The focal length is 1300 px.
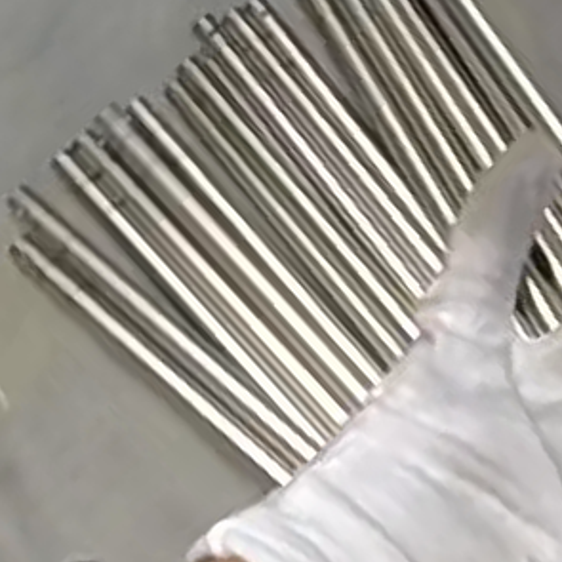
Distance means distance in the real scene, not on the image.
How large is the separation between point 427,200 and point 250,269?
50 mm

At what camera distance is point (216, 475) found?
1.072ft

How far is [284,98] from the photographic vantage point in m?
0.36

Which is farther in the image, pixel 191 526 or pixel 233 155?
pixel 233 155

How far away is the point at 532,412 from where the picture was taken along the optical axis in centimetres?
28.6

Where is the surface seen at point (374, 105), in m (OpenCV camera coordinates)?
(0.026, -0.048, 0.353)

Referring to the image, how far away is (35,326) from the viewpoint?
34.7 centimetres

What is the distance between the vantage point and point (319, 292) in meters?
0.34

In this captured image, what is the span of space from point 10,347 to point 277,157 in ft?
0.28

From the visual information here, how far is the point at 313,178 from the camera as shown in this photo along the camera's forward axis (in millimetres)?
350

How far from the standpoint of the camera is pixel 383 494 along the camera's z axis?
275 mm

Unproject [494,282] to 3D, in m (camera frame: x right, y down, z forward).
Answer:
(0.049, 0.000, 0.296)

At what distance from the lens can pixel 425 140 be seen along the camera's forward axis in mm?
344

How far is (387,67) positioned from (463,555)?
0.14 m

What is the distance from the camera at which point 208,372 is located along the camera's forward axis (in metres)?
0.33

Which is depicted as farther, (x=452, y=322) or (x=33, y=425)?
(x=33, y=425)

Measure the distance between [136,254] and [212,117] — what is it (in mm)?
45

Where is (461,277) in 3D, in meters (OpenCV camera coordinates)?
(0.041, -0.001, 0.297)

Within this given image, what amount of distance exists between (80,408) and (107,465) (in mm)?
17

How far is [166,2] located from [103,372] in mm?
116
